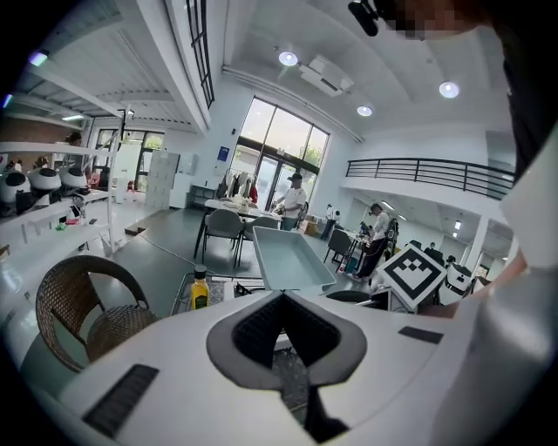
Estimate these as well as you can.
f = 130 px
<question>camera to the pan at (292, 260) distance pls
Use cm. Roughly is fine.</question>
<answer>37</answer>
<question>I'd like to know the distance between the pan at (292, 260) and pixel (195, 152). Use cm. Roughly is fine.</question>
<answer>479</answer>
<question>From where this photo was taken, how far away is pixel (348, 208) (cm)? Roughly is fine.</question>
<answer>590</answer>
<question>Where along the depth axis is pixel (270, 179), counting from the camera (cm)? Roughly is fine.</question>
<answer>476</answer>
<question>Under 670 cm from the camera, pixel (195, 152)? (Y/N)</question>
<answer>Y.</answer>
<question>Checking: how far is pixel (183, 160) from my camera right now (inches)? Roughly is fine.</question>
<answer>126</answer>
